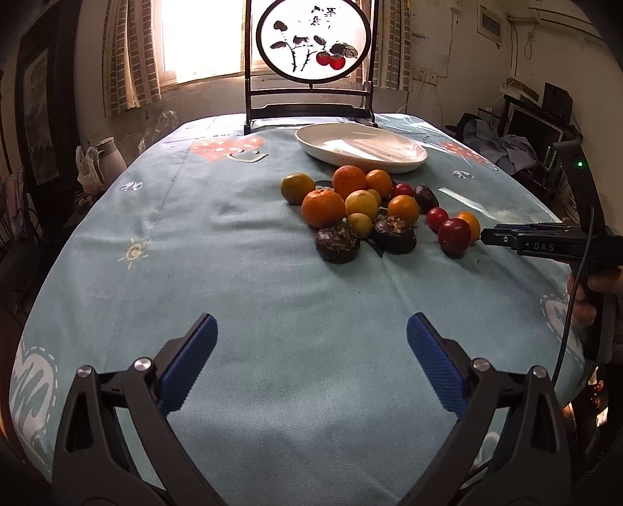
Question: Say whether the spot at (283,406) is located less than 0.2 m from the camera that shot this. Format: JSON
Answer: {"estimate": true}

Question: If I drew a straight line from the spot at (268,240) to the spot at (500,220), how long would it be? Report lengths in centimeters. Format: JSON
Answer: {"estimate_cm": 33.3}

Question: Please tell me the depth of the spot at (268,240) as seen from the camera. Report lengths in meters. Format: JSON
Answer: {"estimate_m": 0.238}

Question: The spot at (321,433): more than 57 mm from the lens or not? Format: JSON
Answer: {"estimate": true}

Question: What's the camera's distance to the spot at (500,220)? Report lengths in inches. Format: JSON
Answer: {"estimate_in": 10.9}

